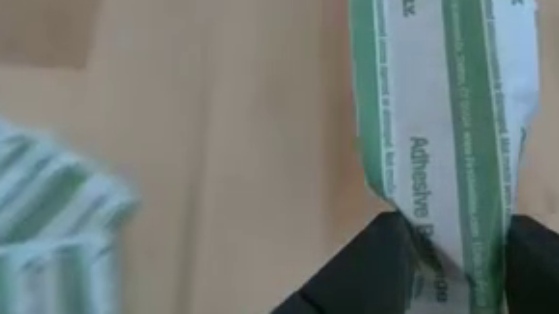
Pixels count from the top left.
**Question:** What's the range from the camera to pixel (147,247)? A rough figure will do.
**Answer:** 21 cm

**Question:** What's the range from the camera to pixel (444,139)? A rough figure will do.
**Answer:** 10 cm

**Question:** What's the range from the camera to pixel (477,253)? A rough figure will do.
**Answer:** 10 cm

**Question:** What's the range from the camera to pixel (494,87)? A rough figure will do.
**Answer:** 10 cm

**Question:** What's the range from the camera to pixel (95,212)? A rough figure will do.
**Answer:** 22 cm

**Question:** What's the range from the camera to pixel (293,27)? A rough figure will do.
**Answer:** 27 cm

